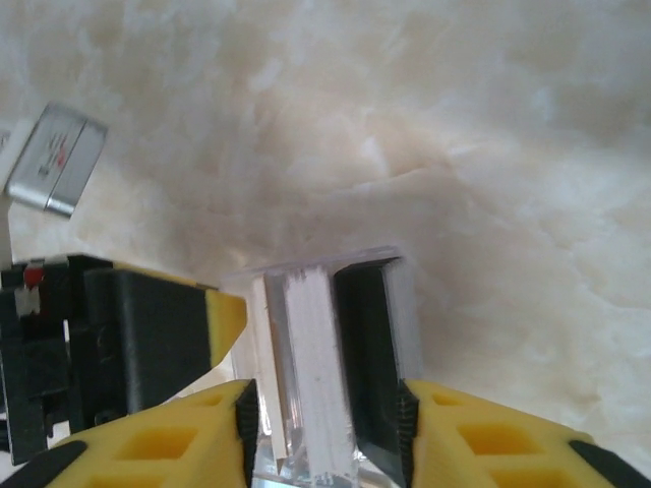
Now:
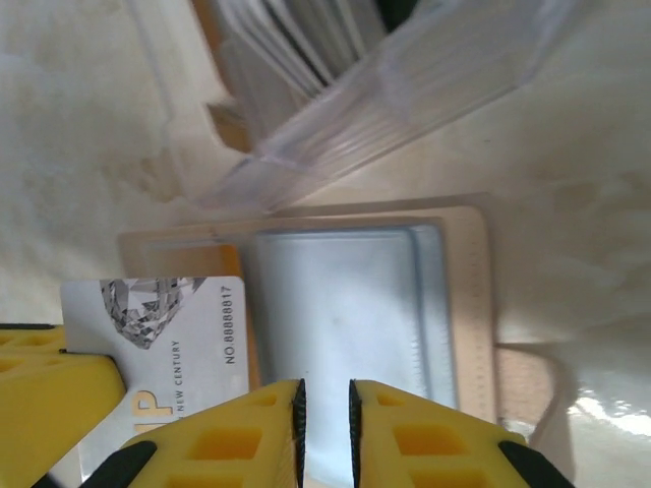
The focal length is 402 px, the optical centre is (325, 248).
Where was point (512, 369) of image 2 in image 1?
out of view
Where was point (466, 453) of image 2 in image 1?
on the gripper
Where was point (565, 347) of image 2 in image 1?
out of view
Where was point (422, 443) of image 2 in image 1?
on the gripper
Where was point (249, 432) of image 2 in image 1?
on the gripper
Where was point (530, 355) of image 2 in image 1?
out of view
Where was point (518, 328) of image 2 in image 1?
out of view
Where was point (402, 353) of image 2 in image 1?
out of view
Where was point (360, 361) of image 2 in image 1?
out of view
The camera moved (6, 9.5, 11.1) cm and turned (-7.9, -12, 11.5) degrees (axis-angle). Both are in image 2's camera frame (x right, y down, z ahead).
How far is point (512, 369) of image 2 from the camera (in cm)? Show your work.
In image 1: out of view, so can't triangulate
Estimated depth ≈ 11.3 cm
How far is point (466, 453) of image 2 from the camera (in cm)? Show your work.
In image 1: it moves with the camera, so can't triangulate
Estimated depth ≈ 6.1 cm
